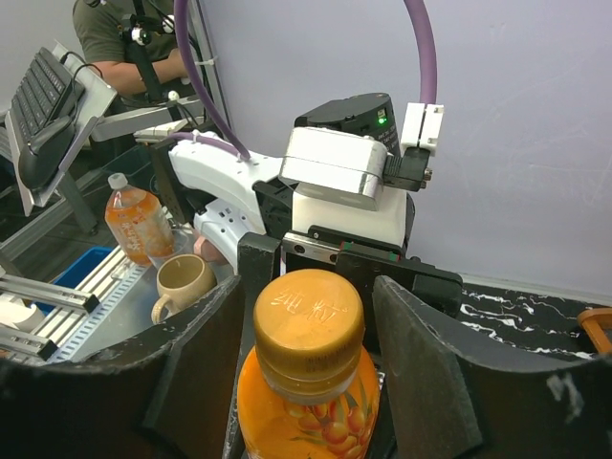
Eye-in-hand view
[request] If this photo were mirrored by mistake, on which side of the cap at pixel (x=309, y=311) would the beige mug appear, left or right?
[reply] right
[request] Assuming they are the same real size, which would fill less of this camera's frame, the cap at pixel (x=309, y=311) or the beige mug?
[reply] the beige mug
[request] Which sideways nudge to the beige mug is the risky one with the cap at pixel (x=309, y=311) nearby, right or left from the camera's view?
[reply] right
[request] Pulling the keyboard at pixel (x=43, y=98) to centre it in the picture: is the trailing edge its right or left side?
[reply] left
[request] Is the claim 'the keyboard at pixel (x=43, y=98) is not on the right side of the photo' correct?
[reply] yes
